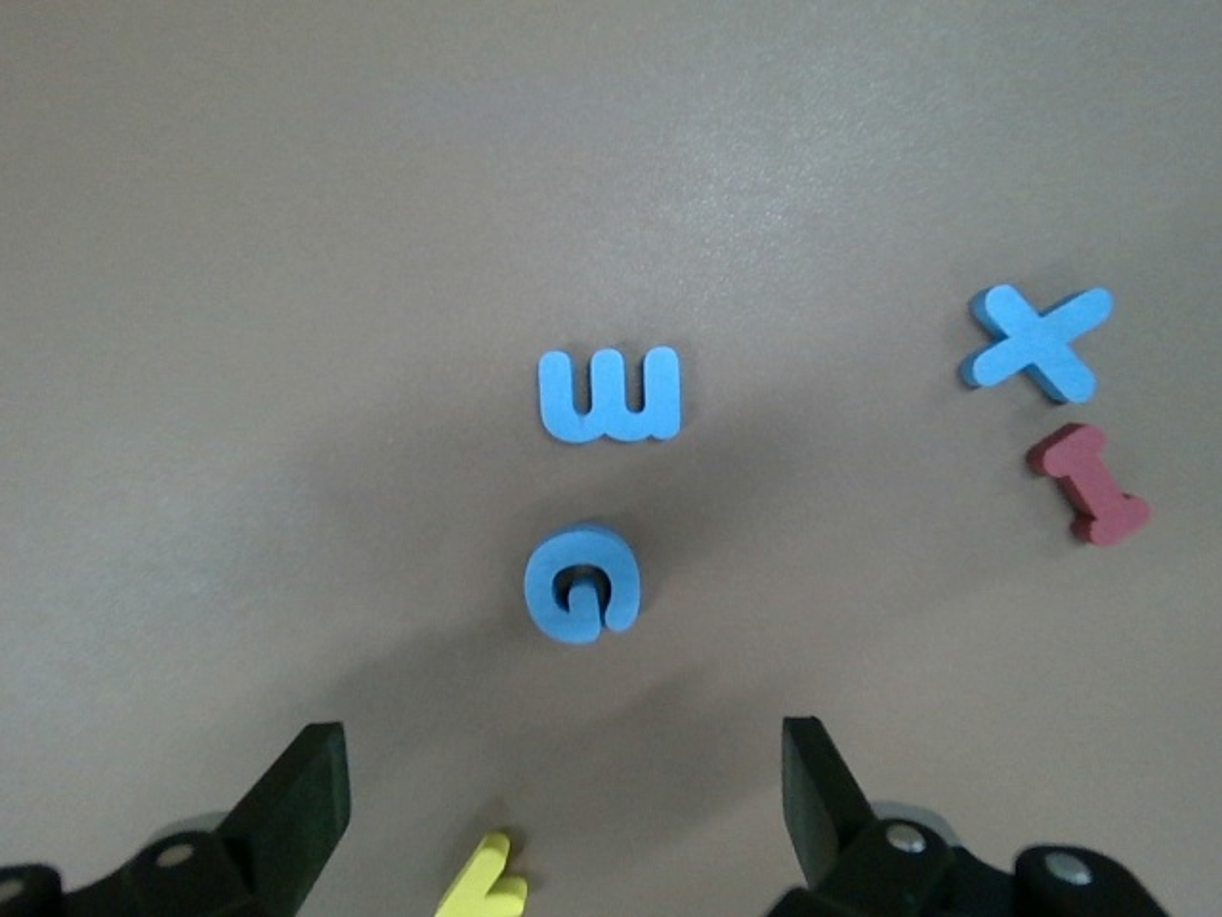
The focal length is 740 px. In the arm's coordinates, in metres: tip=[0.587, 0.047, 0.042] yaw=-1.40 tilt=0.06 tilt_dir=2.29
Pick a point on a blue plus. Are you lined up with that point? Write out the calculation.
Blue plus: pixel (1033, 342)
Spot straight below the gripper: (583, 648)
Error right in the image ≈ 0.116 m
Error up in the image ≈ 0.085 m
Image right, in the arm's axes = (cos(yaw), sin(yaw)) = (cos(-1.40), sin(-1.40)) = (0.170, -0.985)
Image up, in the arm's axes = (-sin(yaw), cos(yaw)) = (0.985, 0.170)
Move = error right × image right + error up × image up = 0.116 × (0.170, -0.985) + 0.085 × (0.985, 0.170) = (0.103, -0.100) m
Target = tip + move = (0.587, 0.047) + (0.103, -0.100) = (0.690, -0.053) m
Distance to move = √(0.103² + (-0.100)²) = 0.144 m
Lined up (within 0.02 m)? 0.144 ≥ 0.02, so no
